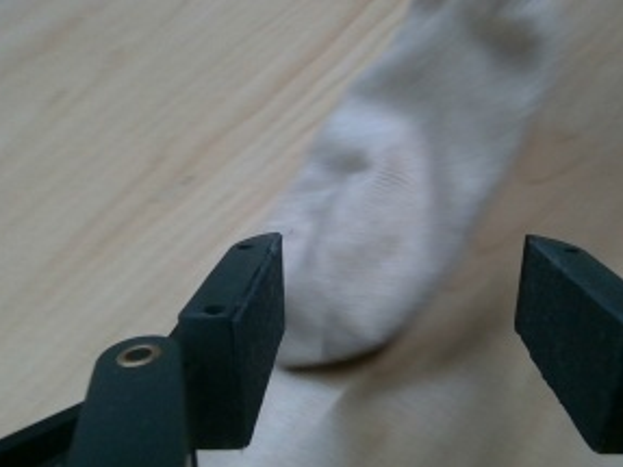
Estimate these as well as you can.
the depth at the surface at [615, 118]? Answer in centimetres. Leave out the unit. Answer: 14.8
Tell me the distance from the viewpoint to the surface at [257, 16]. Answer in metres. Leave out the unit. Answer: 0.246
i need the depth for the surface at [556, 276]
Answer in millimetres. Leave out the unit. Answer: 80
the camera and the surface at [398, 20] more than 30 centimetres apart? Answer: nope
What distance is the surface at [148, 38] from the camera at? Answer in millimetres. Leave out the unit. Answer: 262
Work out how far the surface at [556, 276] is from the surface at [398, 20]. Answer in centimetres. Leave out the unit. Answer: 16.7
